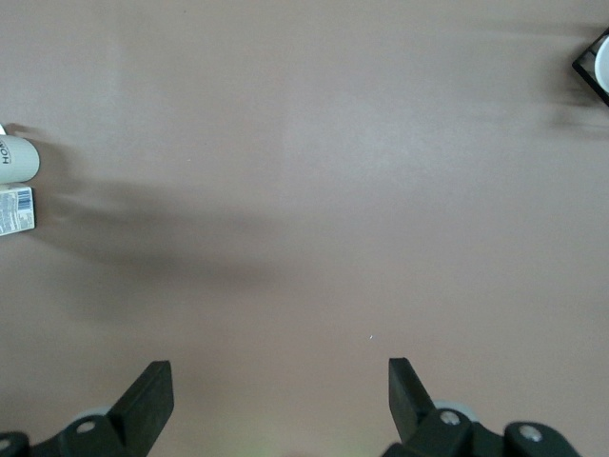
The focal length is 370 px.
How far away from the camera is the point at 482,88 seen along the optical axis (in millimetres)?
581

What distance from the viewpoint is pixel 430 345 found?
0.658 m

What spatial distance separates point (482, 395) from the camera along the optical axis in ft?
2.200

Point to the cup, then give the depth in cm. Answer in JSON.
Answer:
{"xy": [17, 159], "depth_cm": 58.2}

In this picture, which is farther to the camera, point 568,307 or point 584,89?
point 568,307

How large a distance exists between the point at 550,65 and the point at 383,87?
261mm

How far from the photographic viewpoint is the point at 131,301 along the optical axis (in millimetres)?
666

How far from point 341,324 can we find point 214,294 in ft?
0.762

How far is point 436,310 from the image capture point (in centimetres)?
64.7

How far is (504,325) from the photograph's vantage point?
2.120 ft

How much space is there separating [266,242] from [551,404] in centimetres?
59.7

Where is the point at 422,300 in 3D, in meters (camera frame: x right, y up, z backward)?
(0.202, -0.123, -0.644)

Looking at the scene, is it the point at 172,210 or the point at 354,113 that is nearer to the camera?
the point at 354,113

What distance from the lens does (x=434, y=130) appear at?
1.954ft

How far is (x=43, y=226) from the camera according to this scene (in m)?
0.647

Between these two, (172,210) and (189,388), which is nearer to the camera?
(172,210)

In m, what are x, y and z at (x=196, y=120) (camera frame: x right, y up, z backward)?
(-0.183, 0.181, -0.608)

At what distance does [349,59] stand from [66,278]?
2.051 feet
